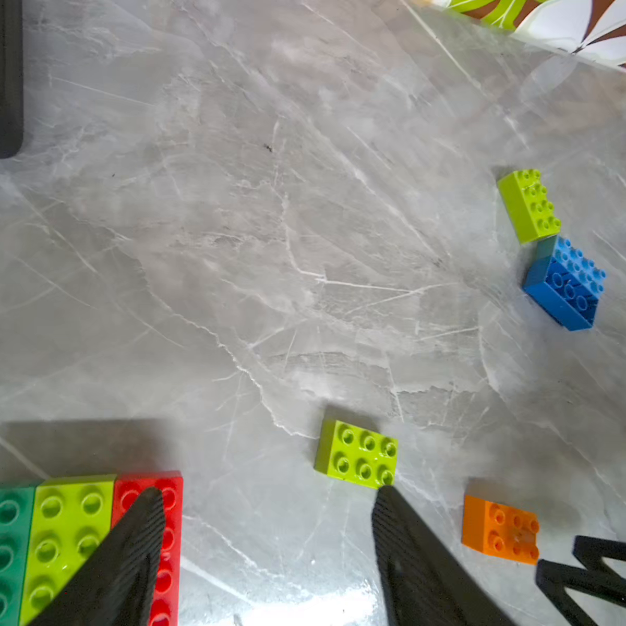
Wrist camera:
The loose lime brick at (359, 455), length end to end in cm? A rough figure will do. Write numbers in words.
five centimetres
